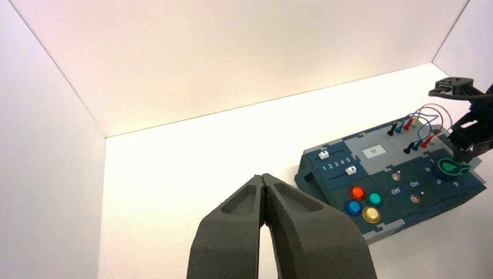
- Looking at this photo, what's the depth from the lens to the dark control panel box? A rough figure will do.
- about 21 inches
